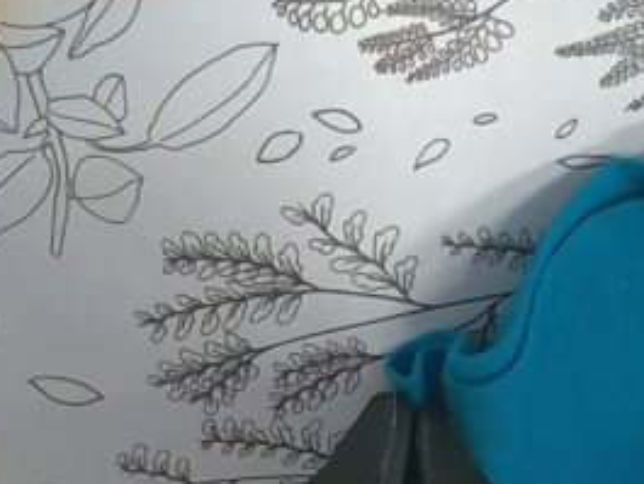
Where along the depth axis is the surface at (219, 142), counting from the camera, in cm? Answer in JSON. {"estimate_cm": 13.2}
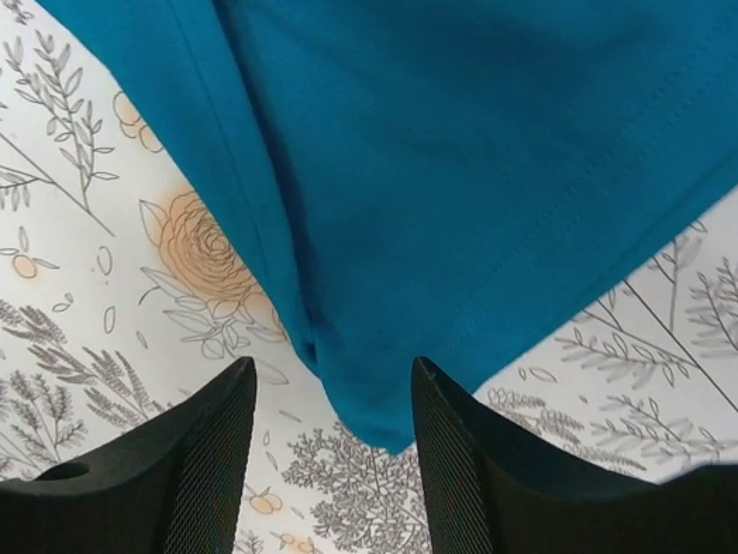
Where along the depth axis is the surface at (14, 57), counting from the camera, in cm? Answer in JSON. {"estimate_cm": 15.5}
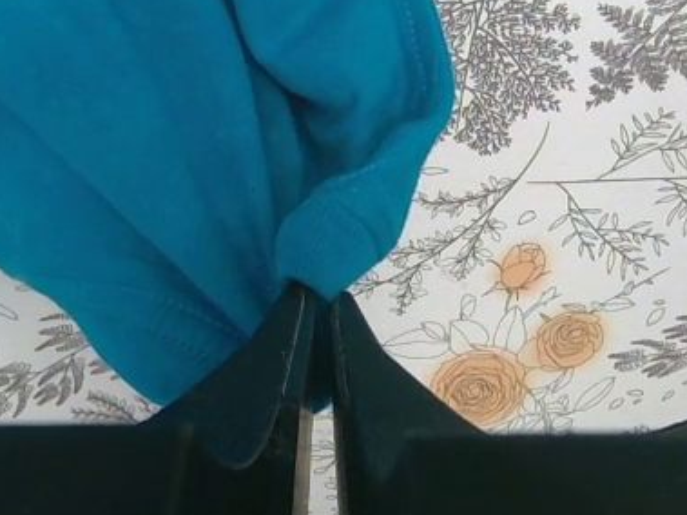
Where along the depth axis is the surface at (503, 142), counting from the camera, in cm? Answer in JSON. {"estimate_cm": 24.2}
